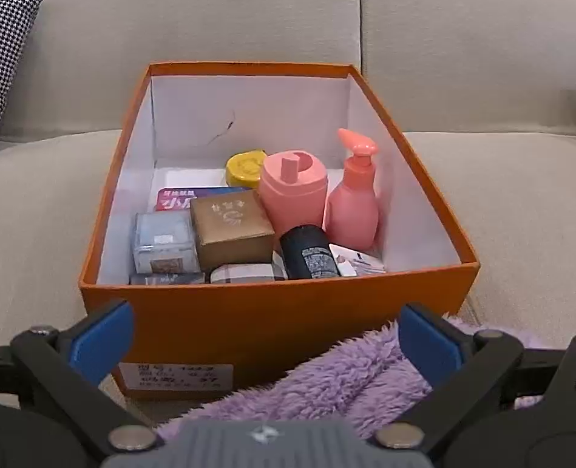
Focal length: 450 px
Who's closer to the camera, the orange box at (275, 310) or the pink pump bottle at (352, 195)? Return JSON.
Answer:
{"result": "orange box"}
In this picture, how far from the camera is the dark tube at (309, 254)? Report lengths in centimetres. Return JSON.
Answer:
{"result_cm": 30.0}
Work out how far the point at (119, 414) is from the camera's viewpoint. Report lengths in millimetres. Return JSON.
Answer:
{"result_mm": 62}
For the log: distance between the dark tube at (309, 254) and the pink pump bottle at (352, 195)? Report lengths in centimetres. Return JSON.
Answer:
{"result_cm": 5.4}
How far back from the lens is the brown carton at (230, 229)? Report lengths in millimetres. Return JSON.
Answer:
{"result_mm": 309}
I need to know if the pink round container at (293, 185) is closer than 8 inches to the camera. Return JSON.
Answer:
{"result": false}
